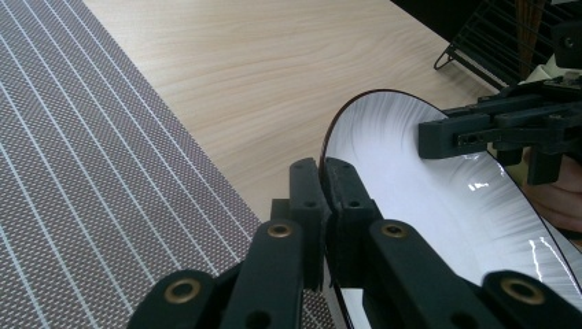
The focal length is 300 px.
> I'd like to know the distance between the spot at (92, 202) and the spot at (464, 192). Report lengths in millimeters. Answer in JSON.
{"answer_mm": 221}
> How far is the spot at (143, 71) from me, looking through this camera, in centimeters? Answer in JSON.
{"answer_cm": 22.1}
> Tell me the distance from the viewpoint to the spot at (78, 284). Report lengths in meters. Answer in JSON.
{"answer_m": 0.128}
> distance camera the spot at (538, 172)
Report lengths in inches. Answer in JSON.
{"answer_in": 7.4}
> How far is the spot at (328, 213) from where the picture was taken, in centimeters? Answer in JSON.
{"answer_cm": 8.7}
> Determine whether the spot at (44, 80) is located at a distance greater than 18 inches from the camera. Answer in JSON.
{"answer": false}
